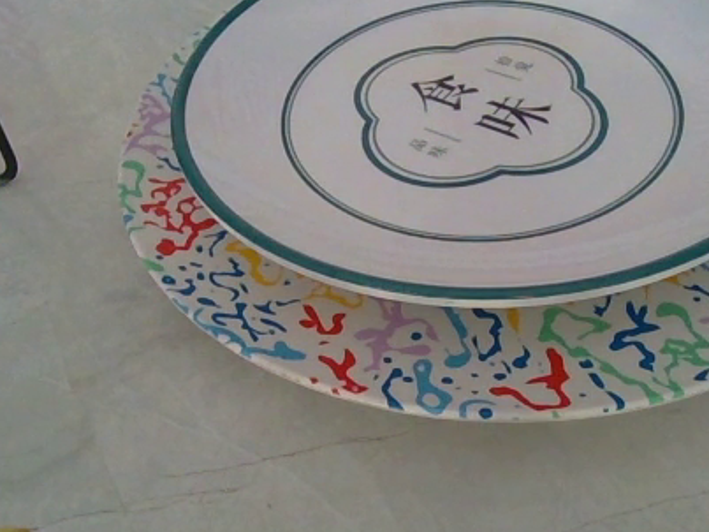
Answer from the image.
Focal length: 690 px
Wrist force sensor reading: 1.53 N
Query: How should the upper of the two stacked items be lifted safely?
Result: It should be gripped firmly by its rim and raised slowly while being kept level.
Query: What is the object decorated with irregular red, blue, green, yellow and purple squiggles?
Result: It is a plate.
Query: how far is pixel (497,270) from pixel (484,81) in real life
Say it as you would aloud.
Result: Ninety-six millimetres.
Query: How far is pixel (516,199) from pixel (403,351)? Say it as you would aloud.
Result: Sixty-one millimetres.
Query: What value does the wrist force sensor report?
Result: The wrist force sensor reports 1.53 N.
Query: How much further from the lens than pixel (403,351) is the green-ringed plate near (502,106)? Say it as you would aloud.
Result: Sixty millimetres.
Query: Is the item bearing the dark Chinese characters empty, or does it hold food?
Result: It is empty.
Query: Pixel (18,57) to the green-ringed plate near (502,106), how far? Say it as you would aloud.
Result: Two hundred forty-four millimetres.
